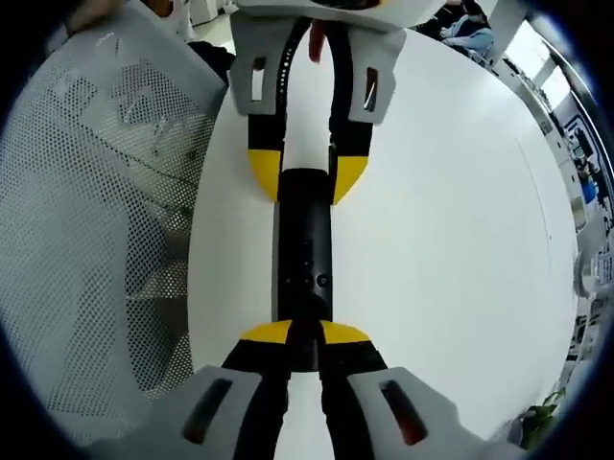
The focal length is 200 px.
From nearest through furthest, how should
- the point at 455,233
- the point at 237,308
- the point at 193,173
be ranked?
the point at 237,308 → the point at 455,233 → the point at 193,173

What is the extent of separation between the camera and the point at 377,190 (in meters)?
0.16

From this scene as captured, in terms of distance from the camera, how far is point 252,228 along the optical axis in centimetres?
15.2

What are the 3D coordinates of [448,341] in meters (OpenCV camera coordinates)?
(0.133, 0.103, 0.132)

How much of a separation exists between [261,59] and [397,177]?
14.8cm

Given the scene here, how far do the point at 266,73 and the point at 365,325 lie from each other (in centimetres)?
17.6

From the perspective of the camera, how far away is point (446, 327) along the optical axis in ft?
0.44

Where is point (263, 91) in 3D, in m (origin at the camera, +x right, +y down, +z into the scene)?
(-0.023, -0.075, 0.089)

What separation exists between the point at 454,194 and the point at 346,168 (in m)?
0.14

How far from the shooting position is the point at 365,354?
6.8 cm

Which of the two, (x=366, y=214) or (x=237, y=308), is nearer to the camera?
(x=237, y=308)

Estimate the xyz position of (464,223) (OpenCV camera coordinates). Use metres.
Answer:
(0.164, -0.007, 0.161)

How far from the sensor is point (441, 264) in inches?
5.90

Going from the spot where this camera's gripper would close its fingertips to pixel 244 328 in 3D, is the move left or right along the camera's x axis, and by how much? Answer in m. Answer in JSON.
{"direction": "left", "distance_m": 0.057}

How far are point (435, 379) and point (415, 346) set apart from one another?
0.176ft

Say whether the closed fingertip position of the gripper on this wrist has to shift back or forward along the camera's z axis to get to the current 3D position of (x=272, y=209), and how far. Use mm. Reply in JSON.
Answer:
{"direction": "forward", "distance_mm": 29}

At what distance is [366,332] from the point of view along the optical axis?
5.32 inches

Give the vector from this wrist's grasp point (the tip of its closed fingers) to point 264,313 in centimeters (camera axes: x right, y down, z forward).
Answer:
(-4.1, 0.5, 0.8)

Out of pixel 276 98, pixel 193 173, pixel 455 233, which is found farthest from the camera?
pixel 193 173

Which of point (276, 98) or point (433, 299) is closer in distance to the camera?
point (276, 98)

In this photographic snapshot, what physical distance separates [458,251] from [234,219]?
0.670 feet

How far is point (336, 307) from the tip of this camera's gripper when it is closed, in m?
0.02

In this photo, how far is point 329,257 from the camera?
0.456 ft

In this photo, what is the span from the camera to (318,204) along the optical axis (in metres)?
0.14

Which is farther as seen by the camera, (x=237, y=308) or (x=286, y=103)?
(x=237, y=308)

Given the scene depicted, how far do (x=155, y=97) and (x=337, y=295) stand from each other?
0.26 meters

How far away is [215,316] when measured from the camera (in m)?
0.13
